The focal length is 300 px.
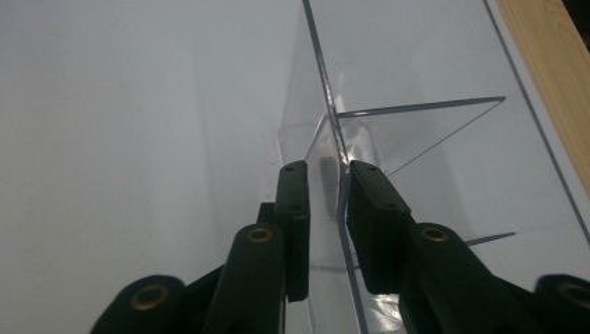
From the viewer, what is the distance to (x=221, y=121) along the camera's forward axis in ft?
0.610

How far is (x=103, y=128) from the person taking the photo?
0.569 feet

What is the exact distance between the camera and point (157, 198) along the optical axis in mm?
167

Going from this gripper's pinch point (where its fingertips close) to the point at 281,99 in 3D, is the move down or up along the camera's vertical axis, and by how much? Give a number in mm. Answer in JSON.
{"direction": "up", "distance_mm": 50}

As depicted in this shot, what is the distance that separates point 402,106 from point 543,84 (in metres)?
0.151

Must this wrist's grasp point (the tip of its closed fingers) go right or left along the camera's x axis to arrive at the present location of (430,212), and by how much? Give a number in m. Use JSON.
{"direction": "right", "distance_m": 0.077}

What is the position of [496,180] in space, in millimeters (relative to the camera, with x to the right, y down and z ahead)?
(137, 9, 205)

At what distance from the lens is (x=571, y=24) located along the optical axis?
29.1cm

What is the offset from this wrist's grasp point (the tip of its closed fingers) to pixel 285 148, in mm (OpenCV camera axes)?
(-14, -18, 75)

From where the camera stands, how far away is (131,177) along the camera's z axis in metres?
0.168

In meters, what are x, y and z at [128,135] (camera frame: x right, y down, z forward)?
(-0.096, -0.018, 0.174)

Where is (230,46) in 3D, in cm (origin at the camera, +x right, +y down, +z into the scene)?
(-4.3, -8.1, 20.3)

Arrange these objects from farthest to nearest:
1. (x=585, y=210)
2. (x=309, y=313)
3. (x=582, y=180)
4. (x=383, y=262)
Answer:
(x=582, y=180) → (x=585, y=210) → (x=309, y=313) → (x=383, y=262)

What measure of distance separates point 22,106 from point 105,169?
0.197 ft

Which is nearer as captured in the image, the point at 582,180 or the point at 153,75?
the point at 153,75

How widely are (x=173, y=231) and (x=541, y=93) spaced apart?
12.12 inches

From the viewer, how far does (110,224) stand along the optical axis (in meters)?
0.159

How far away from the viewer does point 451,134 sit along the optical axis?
0.687ft

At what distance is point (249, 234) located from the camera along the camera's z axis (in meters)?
0.070

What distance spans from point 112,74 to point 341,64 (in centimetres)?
14.8

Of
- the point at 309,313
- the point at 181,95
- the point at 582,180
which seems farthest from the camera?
the point at 582,180

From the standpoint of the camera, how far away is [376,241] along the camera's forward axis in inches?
2.97

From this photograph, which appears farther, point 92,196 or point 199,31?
point 199,31

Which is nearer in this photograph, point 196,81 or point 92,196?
point 92,196

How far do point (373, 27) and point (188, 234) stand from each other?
7.65 inches

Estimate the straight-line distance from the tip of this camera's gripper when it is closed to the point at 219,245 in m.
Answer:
0.081

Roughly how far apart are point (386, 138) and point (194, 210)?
12.9 cm
